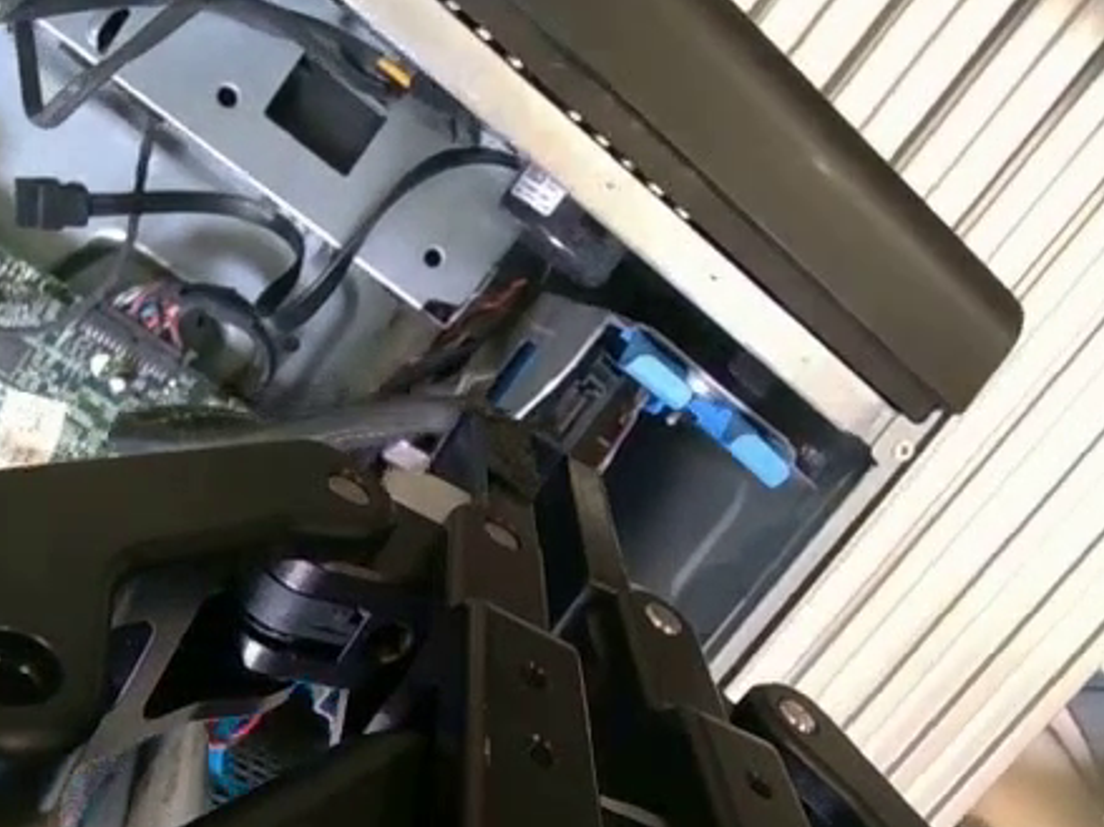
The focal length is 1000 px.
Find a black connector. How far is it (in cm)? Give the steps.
Position in the image: (51, 204)
Edges: (16, 204), (91, 204)
Span in pixels = 91 - 16 = 75 px
Physical span ≈ 2.0 cm
Distance = focal length · physical span / span in pixels = 1000 · 2.0 / 75 = 26.7 cm
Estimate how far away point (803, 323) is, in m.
0.205
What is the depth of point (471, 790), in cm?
7.5
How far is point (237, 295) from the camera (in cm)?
31.9
